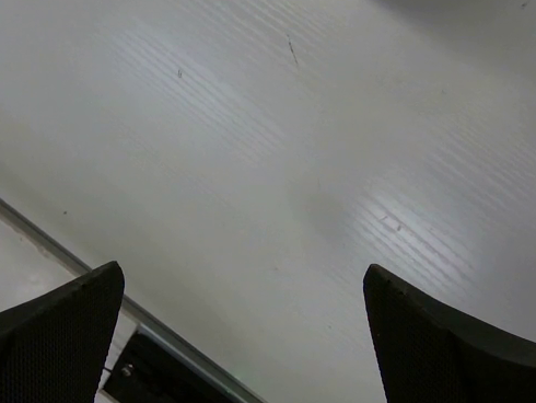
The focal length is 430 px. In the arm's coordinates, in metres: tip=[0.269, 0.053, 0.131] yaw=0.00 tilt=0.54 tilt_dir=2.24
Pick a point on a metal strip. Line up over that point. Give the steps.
Metal strip: pixel (177, 346)
Spot straight below the gripper: (322, 163)
Offset right in the image ≈ -0.117 m
Offset up in the image ≈ -0.182 m
Image right, in the arm's axes = (cos(yaw), sin(yaw)) = (cos(0.00), sin(0.00)) = (1.000, 0.000)
Image up, in the arm's axes = (-sin(yaw), cos(yaw)) = (0.000, 1.000)
Move = offset right * image right + offset up * image up = -0.117 * (1.000, 0.000) + (-0.182) * (0.000, 1.000) = (-0.117, -0.182) m
Target = tip + move = (0.269, 0.053) + (-0.117, -0.182) = (0.152, -0.129) m
Distance to move = sqrt((-0.117)^2 + (-0.182)^2) = 0.216 m
Lined up before moving (within 0.02 m)? 0.216 >= 0.02, so no
